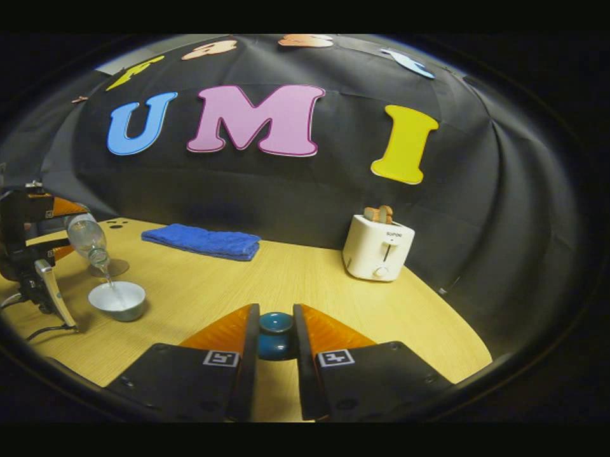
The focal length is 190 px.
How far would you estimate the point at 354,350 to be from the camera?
6.8 centimetres

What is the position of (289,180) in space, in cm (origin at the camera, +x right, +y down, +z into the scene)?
(-4.0, -15.3, 52.5)

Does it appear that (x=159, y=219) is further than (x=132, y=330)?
Yes

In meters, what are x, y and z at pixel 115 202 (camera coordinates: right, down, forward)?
(-0.791, -0.162, 0.494)

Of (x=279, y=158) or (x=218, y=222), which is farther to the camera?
(x=218, y=222)

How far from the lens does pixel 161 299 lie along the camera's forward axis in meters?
0.210

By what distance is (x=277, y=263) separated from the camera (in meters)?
0.443

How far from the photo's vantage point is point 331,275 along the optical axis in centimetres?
42.1

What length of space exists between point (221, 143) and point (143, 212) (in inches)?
17.18

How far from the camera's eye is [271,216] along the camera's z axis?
0.570m

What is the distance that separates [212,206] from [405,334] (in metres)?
0.619

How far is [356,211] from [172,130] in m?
0.658

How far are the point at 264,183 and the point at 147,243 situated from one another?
1.270 ft

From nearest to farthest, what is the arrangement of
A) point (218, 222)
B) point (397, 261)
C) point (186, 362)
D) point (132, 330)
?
point (186, 362), point (132, 330), point (397, 261), point (218, 222)

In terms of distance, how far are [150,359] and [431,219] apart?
2.526ft

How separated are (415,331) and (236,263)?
0.406 meters

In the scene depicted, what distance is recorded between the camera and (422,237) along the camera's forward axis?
0.608 metres

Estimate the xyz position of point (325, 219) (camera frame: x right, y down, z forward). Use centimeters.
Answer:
(6.3, -3.0, 58.0)

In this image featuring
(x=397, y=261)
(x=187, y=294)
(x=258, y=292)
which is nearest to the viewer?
(x=187, y=294)

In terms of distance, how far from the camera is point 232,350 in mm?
68

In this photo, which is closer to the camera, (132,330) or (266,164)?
(132,330)

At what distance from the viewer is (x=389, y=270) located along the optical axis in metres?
0.412

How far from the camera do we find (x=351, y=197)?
1.812ft
